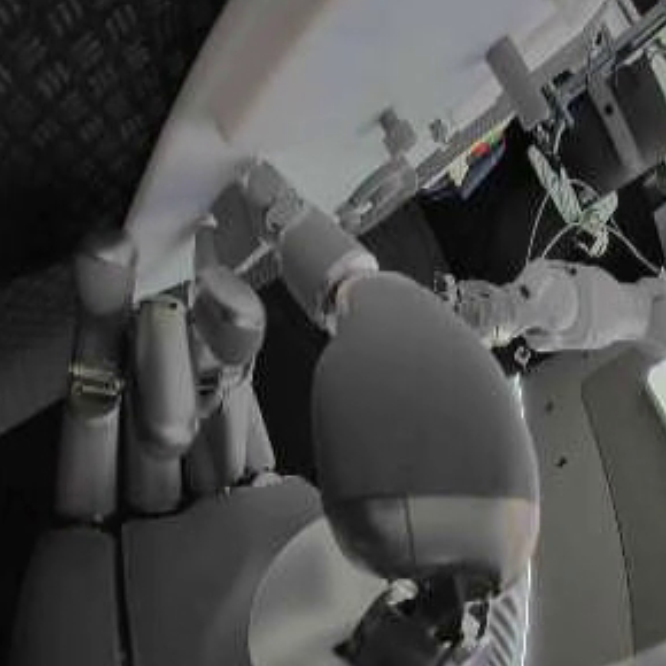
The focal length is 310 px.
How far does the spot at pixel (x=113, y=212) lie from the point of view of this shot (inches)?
3 inches.

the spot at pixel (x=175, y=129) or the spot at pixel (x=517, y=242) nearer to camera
The spot at pixel (x=175, y=129).

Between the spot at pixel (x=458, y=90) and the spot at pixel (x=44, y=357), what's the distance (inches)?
11 inches.

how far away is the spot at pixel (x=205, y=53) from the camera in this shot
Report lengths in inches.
2 inches.

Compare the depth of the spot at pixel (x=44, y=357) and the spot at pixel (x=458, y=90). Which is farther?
The spot at pixel (x=458, y=90).

